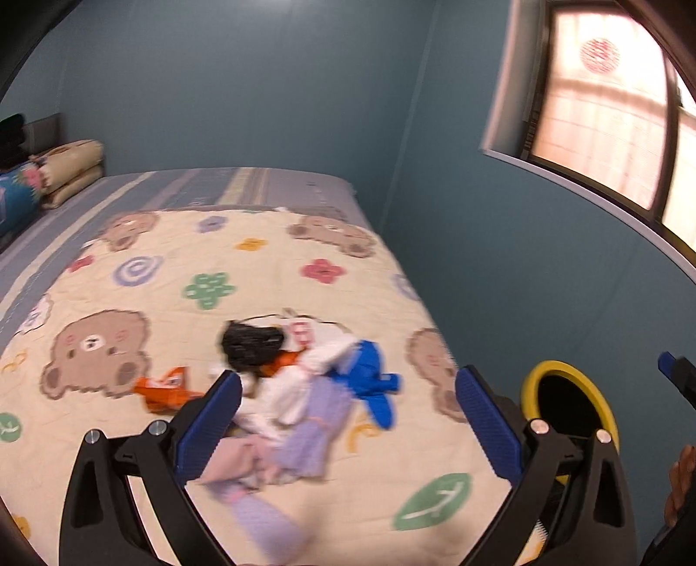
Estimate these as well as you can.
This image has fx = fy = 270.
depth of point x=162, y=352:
31 centimeters
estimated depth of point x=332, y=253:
59 centimeters
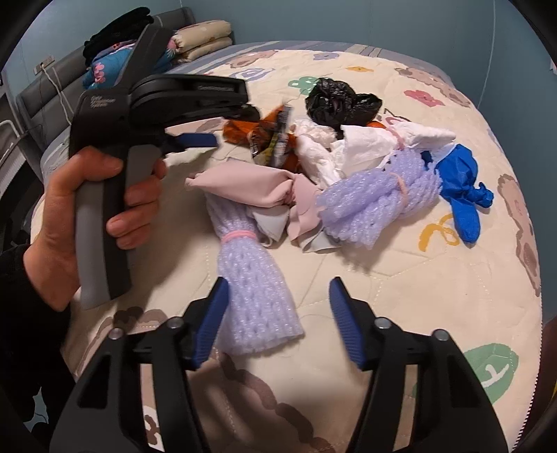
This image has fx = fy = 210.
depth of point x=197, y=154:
25 centimeters
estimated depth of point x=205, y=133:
23 centimeters
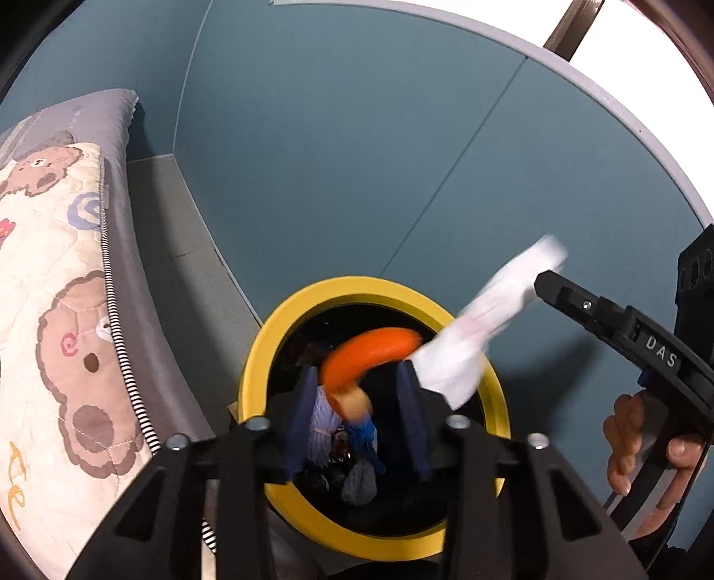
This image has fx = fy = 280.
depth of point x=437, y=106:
27 centimeters
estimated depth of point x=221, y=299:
80 centimeters
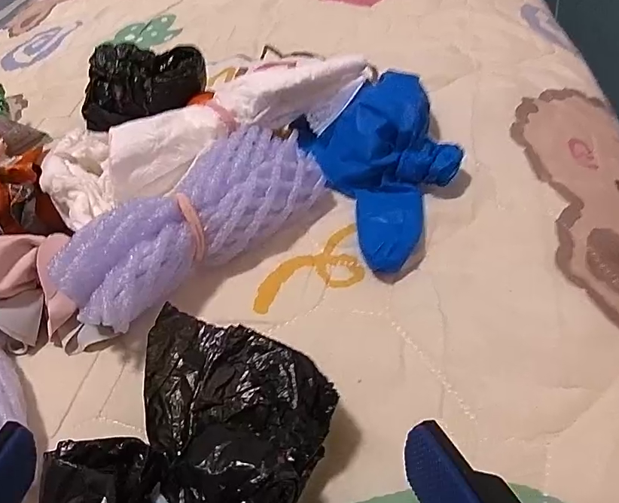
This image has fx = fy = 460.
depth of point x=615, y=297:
17 centimeters
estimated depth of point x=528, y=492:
12 centimeters
